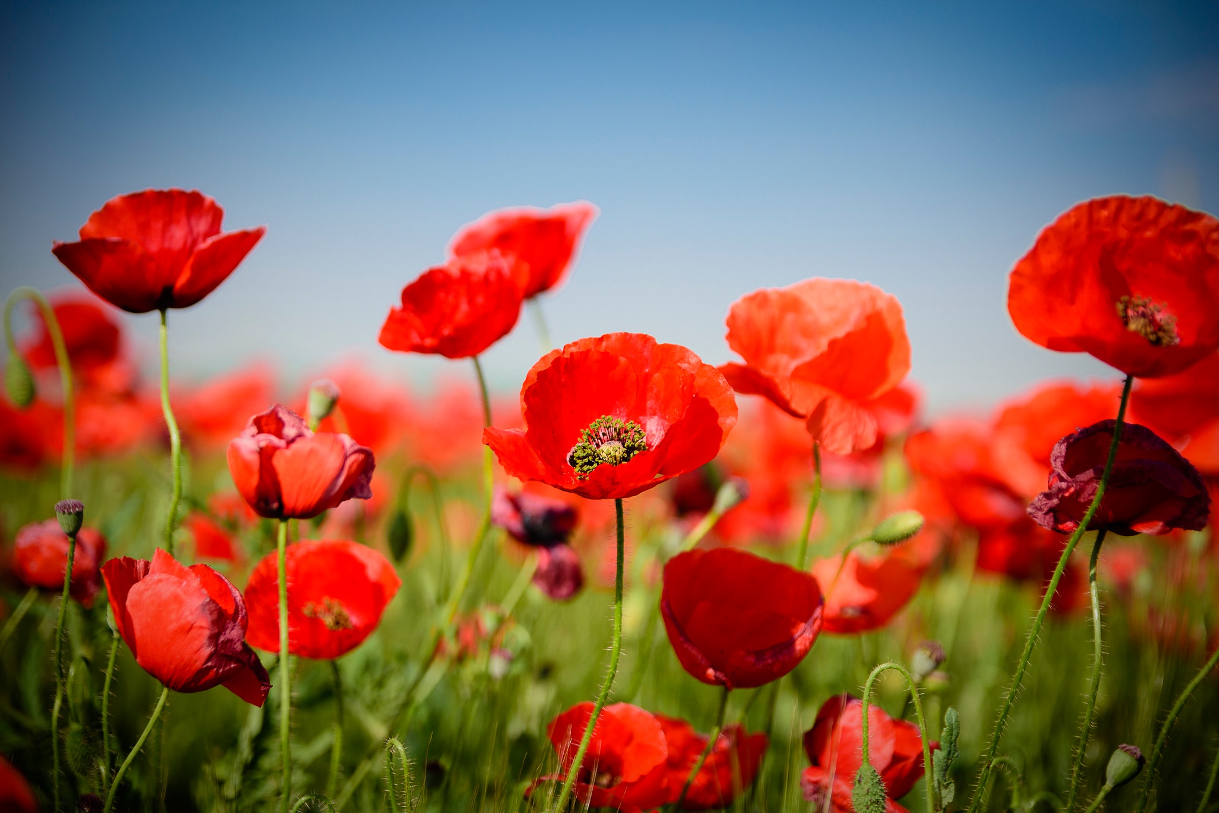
the poppy flower cup near (617,416) longest dimension (cm): 7.3
the green stem near (173,433) width, estimated (cm): 0.3
the dark poppy center near (606,445) size along longest axis (cm): 2.5
